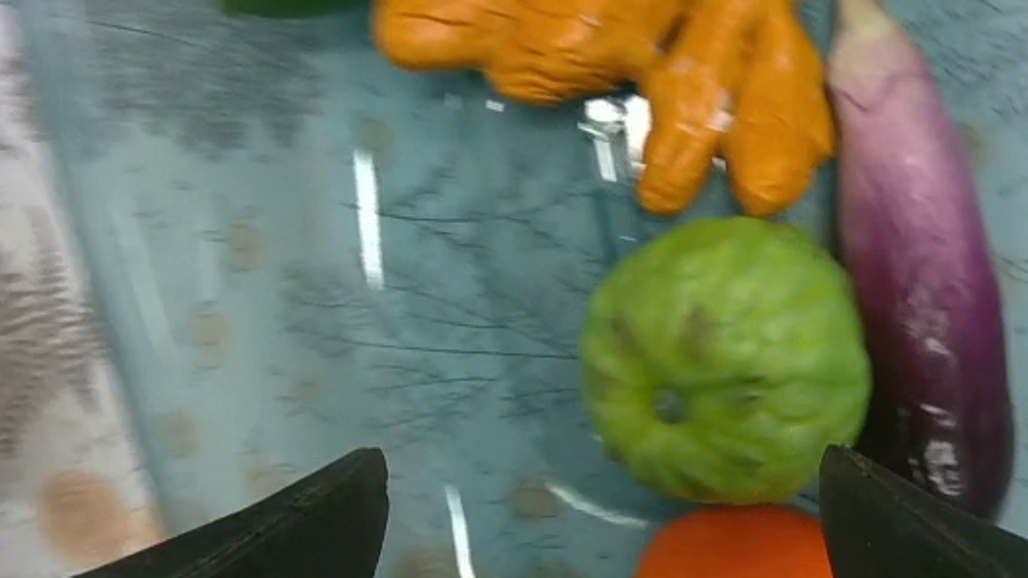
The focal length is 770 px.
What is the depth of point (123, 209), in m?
0.27
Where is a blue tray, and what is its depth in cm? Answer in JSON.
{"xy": [350, 252], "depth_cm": 26.2}
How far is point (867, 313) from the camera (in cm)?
19.8
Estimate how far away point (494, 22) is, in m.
0.21
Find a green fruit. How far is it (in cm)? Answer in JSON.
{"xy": [722, 356], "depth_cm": 16.7}
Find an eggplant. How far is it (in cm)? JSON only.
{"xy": [917, 258], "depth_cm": 19.6}
